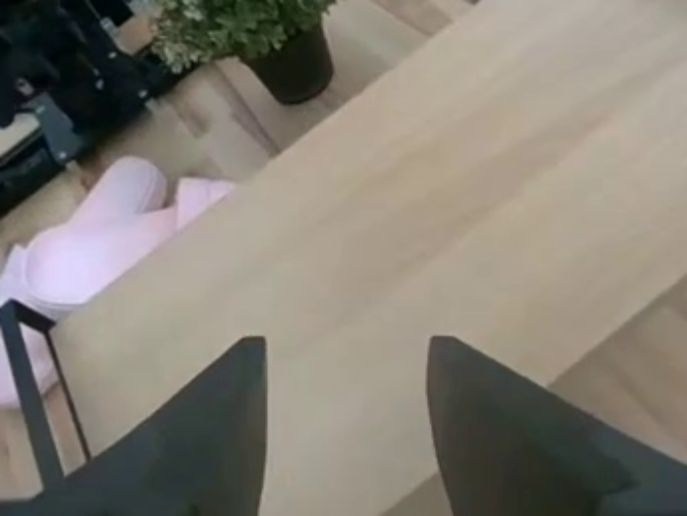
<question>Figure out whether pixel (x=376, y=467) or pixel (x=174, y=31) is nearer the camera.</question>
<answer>pixel (x=376, y=467)</answer>
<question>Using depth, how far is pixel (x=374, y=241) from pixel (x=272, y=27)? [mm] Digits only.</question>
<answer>241</answer>
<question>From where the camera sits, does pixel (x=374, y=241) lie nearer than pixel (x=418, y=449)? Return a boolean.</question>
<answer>False</answer>
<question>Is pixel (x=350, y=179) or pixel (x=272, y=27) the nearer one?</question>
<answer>pixel (x=350, y=179)</answer>
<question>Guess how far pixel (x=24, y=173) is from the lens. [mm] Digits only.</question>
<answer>686</answer>
